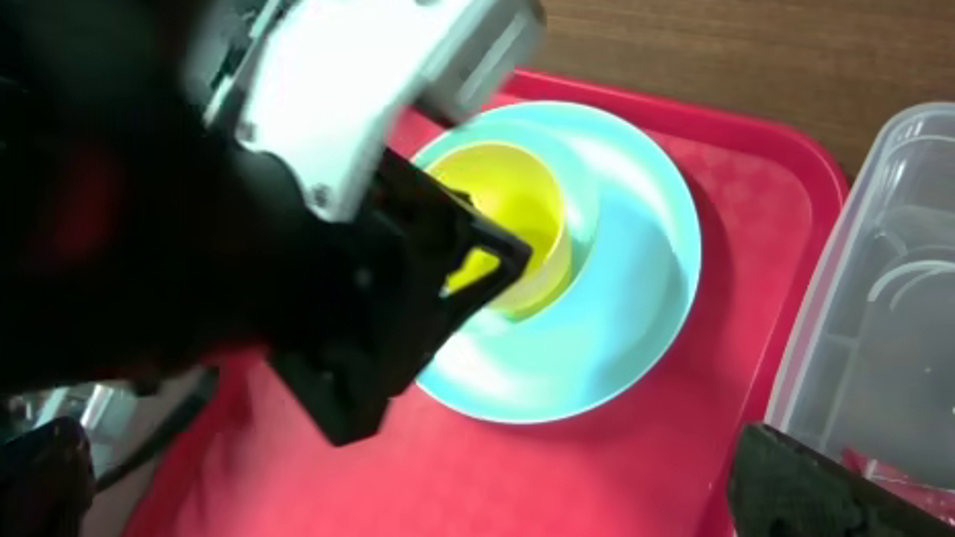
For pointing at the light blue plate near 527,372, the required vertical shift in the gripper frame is down.
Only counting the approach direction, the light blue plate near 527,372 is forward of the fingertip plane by 21.4 cm.
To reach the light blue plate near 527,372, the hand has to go right.
